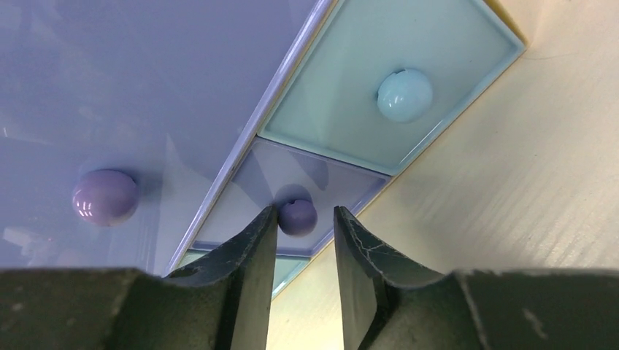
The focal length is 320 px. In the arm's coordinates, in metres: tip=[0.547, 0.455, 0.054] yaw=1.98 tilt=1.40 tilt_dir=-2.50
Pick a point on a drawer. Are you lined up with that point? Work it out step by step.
Drawer: at (405, 57)
Where the gripper would land if it went straight down: (304, 211)
Error right in the image ≈ 0.070 m
Error up in the image ≈ 0.035 m
Image right, in the arm's axes = (cos(yaw), sin(yaw)) = (cos(1.98), sin(1.98)) = (-0.398, 0.917)
Image up, in the arm's axes = (-sin(yaw), cos(yaw)) = (-0.917, -0.398)
Move = error right · image right + error up · image up = 0.070 · (-0.398, 0.917) + 0.035 · (-0.917, -0.398) = (-0.060, 0.050) m
New position = tip + move = (0.547, 0.455) + (-0.060, 0.050) = (0.487, 0.505) m
Distance to move = √((-0.060)² + 0.050²) = 0.078 m
Lined up (within 0.02 m)? 0.078 ≥ 0.02, so no
